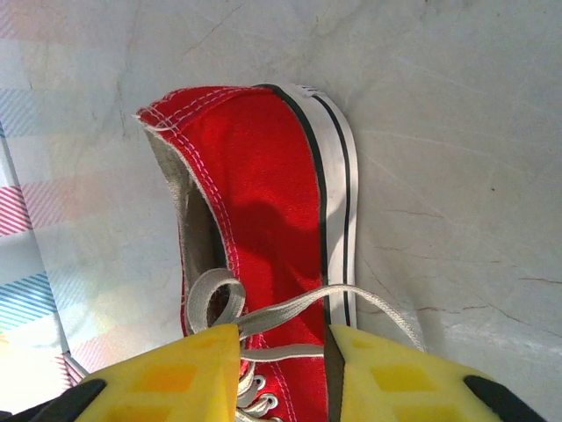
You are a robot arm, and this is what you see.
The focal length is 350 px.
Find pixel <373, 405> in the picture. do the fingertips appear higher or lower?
Higher.
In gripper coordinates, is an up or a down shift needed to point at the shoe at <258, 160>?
up
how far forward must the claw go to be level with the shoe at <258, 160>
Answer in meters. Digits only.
0.051
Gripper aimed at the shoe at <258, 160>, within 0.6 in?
No.
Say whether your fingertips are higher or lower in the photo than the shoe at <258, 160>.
Lower.
